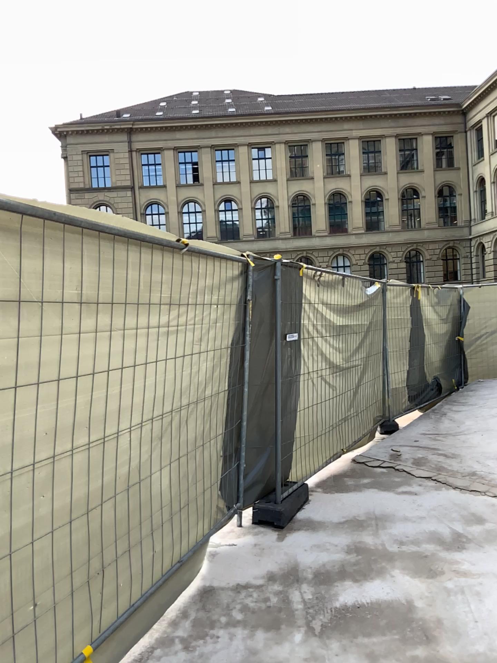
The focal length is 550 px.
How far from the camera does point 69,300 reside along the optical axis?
213 cm

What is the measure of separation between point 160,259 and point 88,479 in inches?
43.7

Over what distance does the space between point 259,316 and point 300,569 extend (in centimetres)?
173

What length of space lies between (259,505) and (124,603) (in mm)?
1725

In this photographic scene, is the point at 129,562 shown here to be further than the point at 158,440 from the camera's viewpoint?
No

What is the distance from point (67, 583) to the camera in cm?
221

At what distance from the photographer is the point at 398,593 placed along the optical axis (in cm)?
302

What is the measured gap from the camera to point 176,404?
308cm

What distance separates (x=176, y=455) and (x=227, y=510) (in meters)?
1.06

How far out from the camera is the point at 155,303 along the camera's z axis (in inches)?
109

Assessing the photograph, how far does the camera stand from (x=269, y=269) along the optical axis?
408 cm

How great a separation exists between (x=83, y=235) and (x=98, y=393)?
67cm

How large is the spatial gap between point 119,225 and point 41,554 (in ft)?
4.43

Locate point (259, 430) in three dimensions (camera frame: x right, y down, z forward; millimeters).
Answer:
(71, 764, 4195)

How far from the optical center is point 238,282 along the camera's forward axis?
383 cm

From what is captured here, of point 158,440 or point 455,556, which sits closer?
point 158,440

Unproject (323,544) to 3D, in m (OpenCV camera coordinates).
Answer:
(0.50, 1.44, 3.70)

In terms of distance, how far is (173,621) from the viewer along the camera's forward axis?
2791mm

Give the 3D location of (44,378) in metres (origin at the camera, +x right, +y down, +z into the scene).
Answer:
(-0.76, 0.18, 2.03)

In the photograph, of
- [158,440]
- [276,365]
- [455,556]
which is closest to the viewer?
[158,440]

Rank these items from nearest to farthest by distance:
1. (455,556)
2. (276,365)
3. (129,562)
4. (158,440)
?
1. (129,562)
2. (158,440)
3. (455,556)
4. (276,365)

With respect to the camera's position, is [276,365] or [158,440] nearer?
[158,440]

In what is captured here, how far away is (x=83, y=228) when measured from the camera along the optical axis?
2.19m
